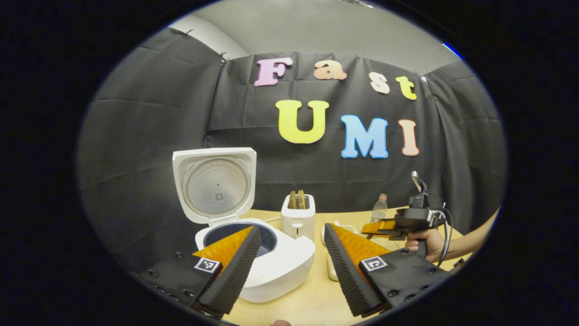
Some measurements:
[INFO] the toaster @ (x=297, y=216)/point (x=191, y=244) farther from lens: Point (x=191, y=244)
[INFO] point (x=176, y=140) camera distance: 67 cm
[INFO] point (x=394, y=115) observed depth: 81 cm
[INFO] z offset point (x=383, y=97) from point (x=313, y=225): 26 cm
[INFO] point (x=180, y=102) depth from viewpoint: 64 cm
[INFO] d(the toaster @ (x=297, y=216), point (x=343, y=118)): 73 cm
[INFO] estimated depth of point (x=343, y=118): 85 cm
